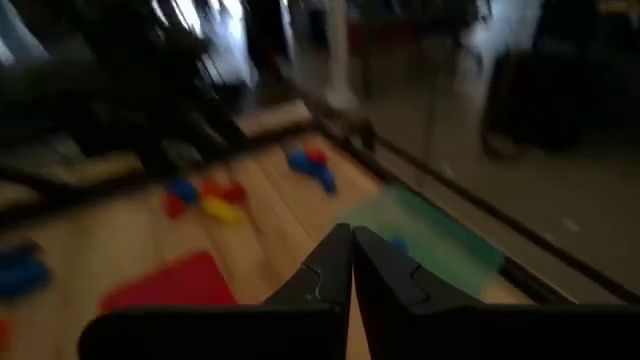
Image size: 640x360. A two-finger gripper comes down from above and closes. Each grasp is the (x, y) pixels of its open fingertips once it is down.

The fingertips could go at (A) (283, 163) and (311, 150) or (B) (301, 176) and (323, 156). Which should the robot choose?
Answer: B

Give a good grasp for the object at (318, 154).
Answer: [[304, 175], [329, 160]]

